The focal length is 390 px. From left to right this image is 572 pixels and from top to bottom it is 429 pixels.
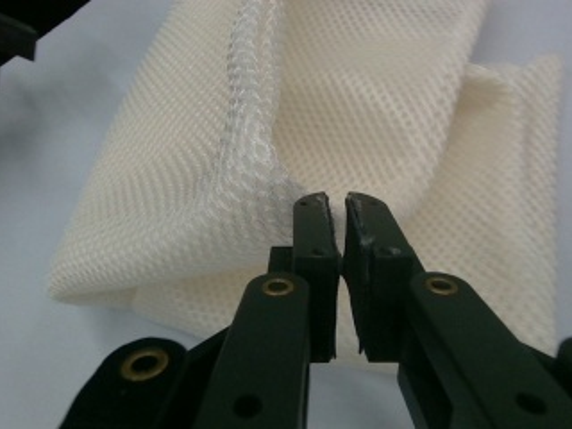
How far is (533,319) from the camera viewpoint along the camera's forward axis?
14.2 centimetres

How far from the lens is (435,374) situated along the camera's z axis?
6.5 cm

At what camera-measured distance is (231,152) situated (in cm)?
12.5

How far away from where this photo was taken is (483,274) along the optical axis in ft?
0.518

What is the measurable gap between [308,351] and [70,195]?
0.268 m

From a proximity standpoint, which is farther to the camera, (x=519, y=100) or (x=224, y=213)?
(x=519, y=100)

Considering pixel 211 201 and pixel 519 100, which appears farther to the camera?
pixel 519 100

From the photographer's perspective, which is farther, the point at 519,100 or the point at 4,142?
the point at 4,142

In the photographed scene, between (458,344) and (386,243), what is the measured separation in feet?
0.089

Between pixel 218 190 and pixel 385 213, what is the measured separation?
5.3cm

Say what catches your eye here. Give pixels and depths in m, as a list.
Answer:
- cloth (365, 99): 0.197 m

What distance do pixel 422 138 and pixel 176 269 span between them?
12.4 centimetres

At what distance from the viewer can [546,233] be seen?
156 millimetres

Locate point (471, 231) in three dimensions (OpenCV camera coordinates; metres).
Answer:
(0.083, 0.008, 0.169)

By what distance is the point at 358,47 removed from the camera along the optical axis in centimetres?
21.8

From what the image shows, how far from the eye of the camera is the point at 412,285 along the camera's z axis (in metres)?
0.071

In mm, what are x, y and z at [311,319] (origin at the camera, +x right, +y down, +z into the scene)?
(5, 21, 79)

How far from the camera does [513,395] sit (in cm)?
4.7
